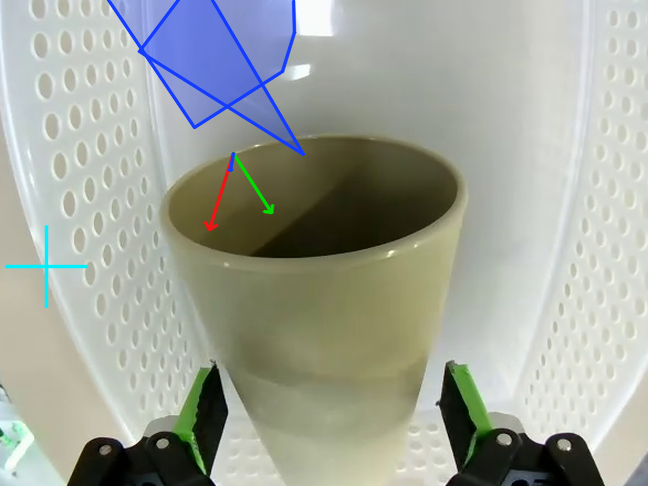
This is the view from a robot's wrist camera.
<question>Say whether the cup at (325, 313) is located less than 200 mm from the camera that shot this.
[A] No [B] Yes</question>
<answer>B</answer>
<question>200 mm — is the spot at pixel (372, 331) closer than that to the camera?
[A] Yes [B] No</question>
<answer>A</answer>
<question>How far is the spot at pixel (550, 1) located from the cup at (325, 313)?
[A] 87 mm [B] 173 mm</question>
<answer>B</answer>
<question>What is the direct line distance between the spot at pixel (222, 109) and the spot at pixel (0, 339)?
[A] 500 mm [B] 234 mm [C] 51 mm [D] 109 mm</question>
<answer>B</answer>
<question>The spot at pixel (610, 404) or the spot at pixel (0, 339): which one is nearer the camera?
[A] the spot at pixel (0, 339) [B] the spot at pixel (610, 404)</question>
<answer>B</answer>
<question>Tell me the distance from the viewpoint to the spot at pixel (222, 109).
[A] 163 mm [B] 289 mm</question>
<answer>A</answer>
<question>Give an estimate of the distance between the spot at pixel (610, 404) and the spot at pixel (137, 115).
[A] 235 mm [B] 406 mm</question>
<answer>A</answer>
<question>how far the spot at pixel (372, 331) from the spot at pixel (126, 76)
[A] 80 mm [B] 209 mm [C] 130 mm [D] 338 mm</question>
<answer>C</answer>
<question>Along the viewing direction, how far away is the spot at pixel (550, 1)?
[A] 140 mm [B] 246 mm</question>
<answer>A</answer>
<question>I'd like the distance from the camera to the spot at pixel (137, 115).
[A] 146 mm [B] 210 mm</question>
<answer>A</answer>
